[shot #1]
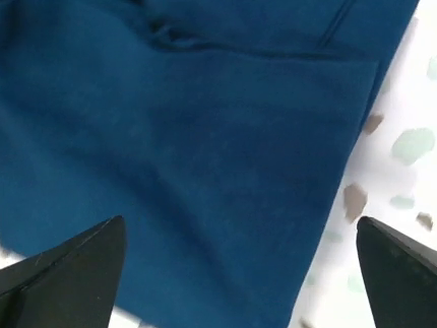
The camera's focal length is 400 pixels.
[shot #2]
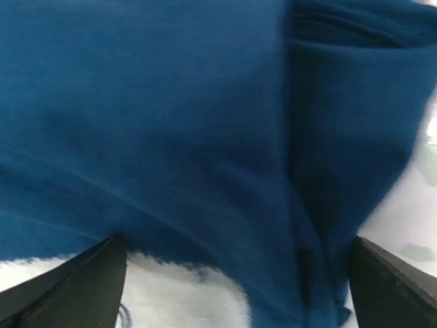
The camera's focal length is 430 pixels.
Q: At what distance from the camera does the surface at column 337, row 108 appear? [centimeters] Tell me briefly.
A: In camera coordinates, the surface at column 337, row 108 has a depth of 11.6cm.
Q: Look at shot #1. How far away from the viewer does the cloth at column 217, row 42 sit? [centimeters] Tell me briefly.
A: The camera is separated from the cloth at column 217, row 42 by 18.3cm.
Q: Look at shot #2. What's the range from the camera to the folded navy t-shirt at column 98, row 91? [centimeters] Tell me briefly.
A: The folded navy t-shirt at column 98, row 91 has a depth from the camera of 10.5cm.
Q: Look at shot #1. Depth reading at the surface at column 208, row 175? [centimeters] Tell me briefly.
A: The surface at column 208, row 175 sits 19.6cm from the camera.
